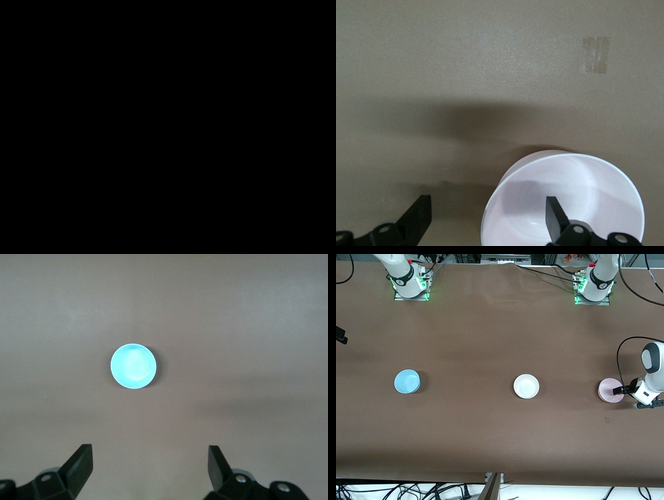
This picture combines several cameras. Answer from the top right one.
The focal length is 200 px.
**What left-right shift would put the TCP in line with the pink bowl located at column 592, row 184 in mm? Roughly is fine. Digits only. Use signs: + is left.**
-94

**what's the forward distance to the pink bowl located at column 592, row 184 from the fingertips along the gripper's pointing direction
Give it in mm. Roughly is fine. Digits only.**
19

